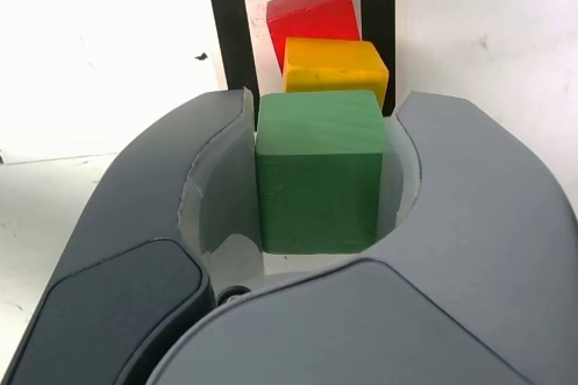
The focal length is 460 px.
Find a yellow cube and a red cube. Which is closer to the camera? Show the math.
Yellow cube: at (320, 65), depth ≈ 17.6 cm
Red cube: at (320, 13), depth ≈ 20.6 cm
Compare the depths: 17.6 < 20.6
Closer to the camera: yellow cube
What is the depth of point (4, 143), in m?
0.297
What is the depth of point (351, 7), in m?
0.205
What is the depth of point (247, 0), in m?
0.244
